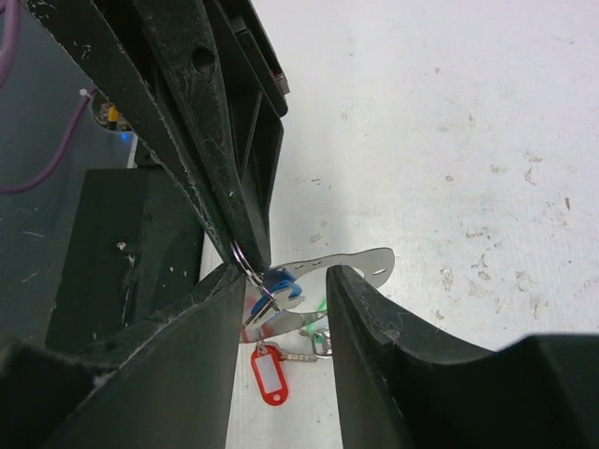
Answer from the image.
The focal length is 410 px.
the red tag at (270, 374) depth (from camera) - 13 in
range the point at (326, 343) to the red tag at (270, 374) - 2 in
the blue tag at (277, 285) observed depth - 7 in
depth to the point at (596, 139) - 16 in
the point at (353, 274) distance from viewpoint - 5 in
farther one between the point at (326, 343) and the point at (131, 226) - the point at (131, 226)
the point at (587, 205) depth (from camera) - 15 in
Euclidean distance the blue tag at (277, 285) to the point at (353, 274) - 2 in
